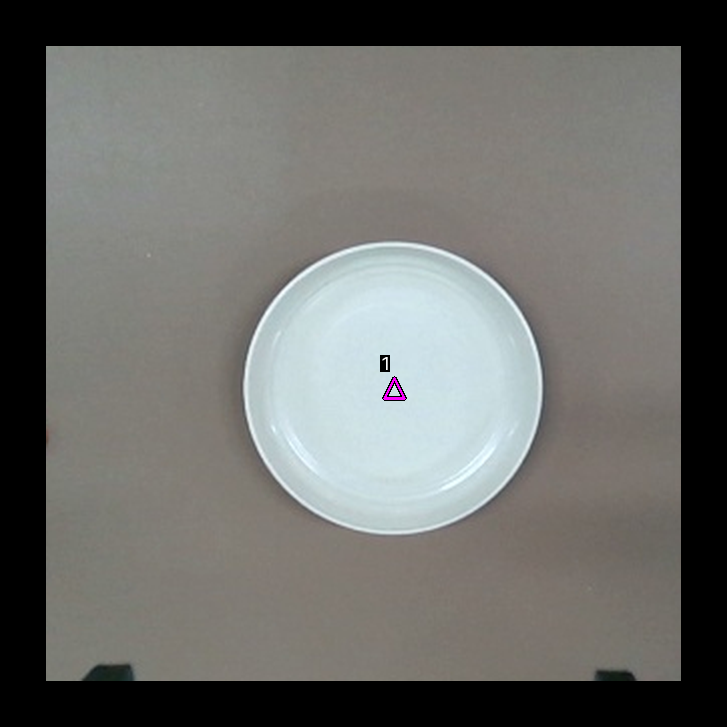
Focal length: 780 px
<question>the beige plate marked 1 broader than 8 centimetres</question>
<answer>Yes</answer>
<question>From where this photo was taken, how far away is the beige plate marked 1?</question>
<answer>Roughly 53.8 centimetres</answer>
